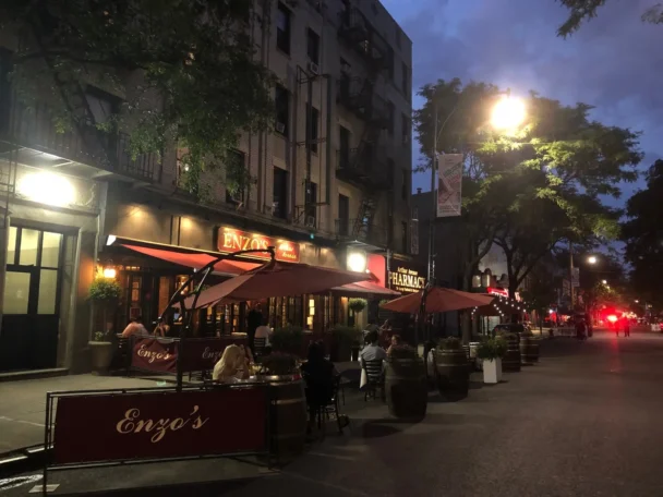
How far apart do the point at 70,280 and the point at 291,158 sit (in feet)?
34.4

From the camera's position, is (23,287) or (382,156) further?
(382,156)

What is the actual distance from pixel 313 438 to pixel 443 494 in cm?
288

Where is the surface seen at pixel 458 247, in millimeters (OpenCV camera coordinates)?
(9197, -39, 39812)

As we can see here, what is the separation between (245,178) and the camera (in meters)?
10.8

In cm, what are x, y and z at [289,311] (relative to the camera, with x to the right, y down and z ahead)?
(-165, 247, 2166)

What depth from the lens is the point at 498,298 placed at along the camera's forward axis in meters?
18.3

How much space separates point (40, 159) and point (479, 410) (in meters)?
10.5

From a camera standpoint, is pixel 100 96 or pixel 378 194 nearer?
pixel 100 96

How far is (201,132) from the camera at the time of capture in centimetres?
931

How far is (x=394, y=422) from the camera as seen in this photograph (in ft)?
30.1

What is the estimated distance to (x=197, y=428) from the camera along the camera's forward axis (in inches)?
236

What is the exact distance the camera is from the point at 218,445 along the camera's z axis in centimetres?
608

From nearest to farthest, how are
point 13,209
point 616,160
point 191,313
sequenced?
point 191,313
point 13,209
point 616,160

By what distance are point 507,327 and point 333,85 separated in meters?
13.2

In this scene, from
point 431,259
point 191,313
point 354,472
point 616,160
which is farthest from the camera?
point 616,160

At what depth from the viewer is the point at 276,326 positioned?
20.7 m

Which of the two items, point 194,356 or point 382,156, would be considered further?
point 382,156

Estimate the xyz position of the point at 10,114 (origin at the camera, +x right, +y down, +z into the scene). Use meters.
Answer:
(-6.83, -2.84, 11.70)

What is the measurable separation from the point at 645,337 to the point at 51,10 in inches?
1995

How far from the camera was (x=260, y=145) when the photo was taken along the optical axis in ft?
65.4

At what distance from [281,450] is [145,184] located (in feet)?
31.9

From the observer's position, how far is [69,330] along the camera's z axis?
13.2 m
